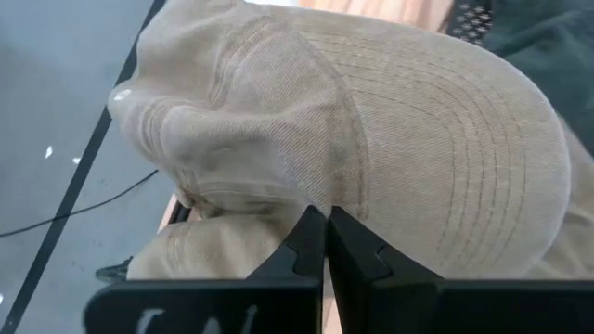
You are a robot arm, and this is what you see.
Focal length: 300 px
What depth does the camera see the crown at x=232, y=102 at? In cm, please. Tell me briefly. I'd say 11.7 centimetres.
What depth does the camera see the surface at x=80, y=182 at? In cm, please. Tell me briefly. I'd say 149.1 centimetres.
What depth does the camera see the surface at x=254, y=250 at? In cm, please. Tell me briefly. I'd say 12.4 centimetres.
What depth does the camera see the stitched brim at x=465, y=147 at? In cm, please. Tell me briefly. I'd say 12.6 centimetres.
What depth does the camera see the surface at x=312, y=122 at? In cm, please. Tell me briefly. I'd say 10.2 centimetres.
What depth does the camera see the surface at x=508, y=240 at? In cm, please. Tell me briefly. I'd say 13.5 centimetres.
